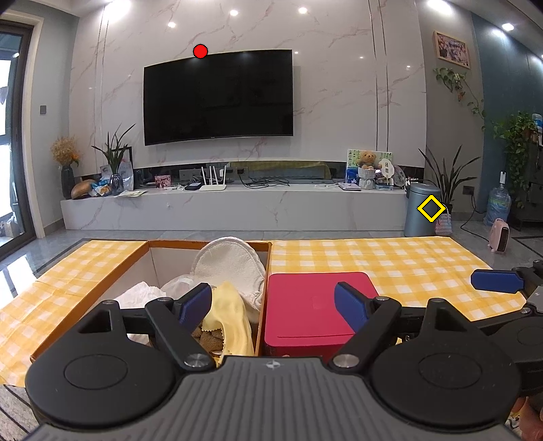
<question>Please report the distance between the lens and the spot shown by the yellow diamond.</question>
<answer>1.5m.</answer>
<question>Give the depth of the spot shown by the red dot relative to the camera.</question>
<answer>1.6m.</answer>
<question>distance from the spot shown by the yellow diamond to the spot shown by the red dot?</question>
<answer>2.1m.</answer>
